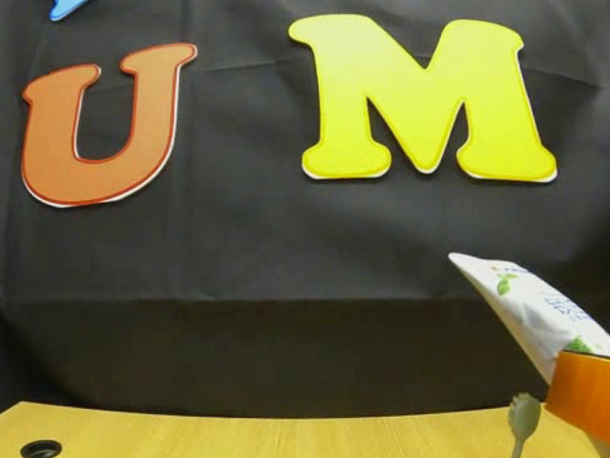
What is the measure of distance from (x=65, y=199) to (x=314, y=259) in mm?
349

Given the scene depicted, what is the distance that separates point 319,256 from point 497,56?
17.14 inches

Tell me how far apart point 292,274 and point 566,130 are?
461 millimetres

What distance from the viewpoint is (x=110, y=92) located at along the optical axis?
1.742ft

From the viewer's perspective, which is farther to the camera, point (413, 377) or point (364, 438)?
point (413, 377)

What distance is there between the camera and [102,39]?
54.9 centimetres

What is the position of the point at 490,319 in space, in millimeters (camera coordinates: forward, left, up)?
(464, -233, -113)

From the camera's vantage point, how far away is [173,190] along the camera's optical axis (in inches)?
19.62

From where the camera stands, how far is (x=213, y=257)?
47.9cm

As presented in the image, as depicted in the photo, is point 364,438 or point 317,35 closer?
point 364,438

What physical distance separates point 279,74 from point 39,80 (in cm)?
38.5

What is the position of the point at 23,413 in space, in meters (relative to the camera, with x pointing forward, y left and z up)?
(0.400, 0.374, -0.259)

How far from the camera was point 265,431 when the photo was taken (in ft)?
1.333

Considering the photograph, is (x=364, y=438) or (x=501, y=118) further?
(x=501, y=118)

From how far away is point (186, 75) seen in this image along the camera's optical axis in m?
0.532

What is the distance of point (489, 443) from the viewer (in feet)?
1.201

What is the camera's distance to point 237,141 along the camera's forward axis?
510 mm
